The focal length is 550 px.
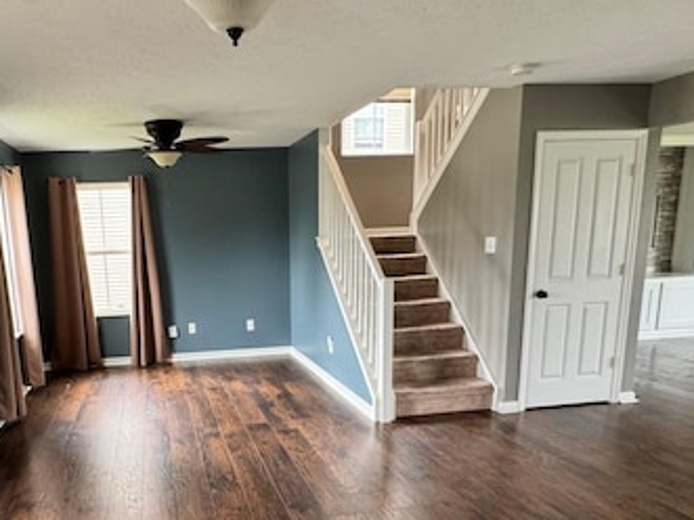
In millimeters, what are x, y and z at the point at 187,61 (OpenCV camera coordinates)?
(-877, -1036, 3005)

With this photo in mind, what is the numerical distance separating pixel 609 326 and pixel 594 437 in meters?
1.02

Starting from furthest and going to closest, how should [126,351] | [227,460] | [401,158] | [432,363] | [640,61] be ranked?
[401,158] > [126,351] > [432,363] > [640,61] > [227,460]

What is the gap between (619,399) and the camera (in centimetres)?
488

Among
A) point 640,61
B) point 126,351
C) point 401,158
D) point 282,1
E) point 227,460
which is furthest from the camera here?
point 401,158

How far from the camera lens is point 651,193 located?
4794mm

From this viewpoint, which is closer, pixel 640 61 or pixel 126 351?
pixel 640 61

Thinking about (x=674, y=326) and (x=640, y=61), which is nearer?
(x=640, y=61)

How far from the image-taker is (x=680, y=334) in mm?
7787

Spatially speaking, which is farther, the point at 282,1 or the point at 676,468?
the point at 676,468

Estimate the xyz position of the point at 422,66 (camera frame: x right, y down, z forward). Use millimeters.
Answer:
(366, -1065, 3519)

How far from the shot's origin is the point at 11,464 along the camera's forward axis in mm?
3121

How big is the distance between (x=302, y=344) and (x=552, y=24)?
3968 mm

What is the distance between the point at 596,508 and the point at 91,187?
17.6 feet

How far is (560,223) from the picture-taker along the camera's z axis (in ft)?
14.9

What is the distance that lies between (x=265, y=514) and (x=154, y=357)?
146 inches

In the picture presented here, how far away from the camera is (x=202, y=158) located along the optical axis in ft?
20.5

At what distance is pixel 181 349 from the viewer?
615 cm

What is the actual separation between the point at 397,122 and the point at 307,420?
4.37 meters

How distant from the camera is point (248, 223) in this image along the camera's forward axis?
252 inches

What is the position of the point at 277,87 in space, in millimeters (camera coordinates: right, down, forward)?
(-488, -1072, 3701)

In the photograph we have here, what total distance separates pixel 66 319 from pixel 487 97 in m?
4.56

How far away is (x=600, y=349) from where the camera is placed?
478 centimetres
